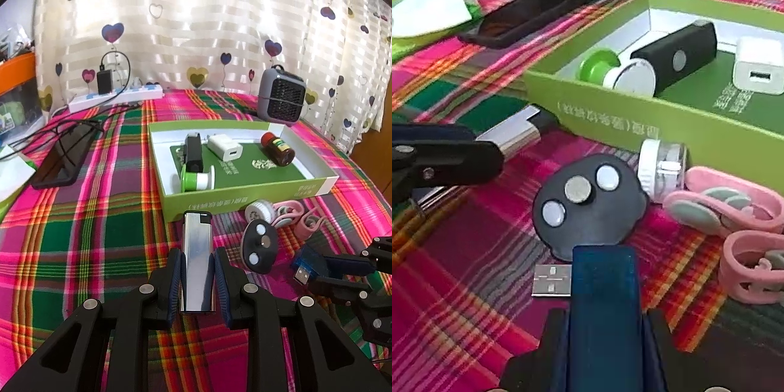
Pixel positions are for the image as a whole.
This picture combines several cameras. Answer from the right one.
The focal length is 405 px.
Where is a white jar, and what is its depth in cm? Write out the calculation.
Location: (664, 170)
Endpoints: (657, 203), (663, 142)
Size in pixels = √((663 − 657)² + (203 − 142)²) = 61 px
Physical size ≈ 2.5 cm
Distance = focal length × physical size ÷ size in pixels = 405 × 2.5 ÷ 61 = 16.6 cm
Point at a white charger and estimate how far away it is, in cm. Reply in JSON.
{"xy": [759, 72], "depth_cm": 21.4}
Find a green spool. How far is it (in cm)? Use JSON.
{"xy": [614, 75], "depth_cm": 20.0}
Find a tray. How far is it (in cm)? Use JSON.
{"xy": [743, 153], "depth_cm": 15.9}
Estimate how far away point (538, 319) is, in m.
0.15
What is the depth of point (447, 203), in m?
0.19
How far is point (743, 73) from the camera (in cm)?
21.9
